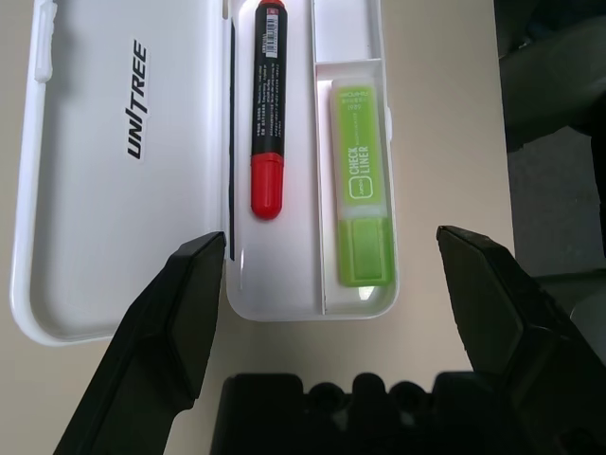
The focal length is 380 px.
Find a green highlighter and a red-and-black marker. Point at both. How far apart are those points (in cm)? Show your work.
Green highlighter: at (365, 234), depth ≈ 18.1 cm
Red-and-black marker: at (272, 18), depth ≈ 20.2 cm
Gap in the image plane ≈ 12.6 cm
Depth gap = 20.2 - 18.1 = 2.1 cm
Distance = √(gap in the image plane² + depth gap²) = √(12.6² + 2.1²) = 12.8 cm
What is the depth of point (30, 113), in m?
0.114
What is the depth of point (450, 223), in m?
0.193
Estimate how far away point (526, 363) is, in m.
0.078
